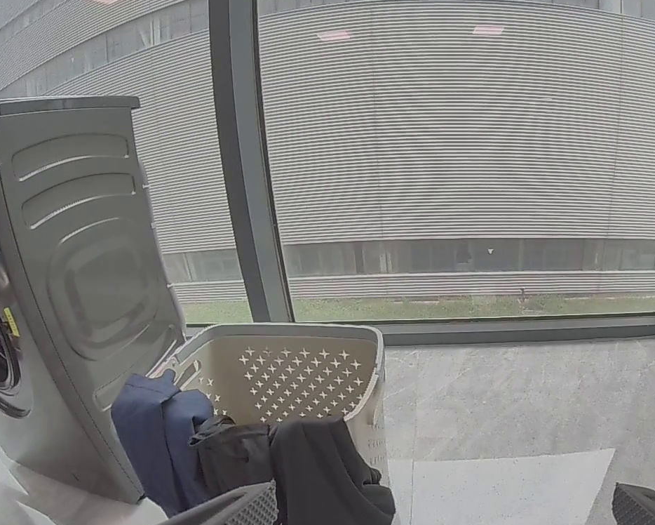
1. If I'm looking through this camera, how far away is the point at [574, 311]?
43.3 inches
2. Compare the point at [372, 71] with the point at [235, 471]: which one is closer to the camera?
The point at [235, 471]
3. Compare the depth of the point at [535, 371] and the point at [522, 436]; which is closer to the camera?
The point at [522, 436]
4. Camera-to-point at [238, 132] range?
40.9 inches
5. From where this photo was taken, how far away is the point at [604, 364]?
34.7 inches
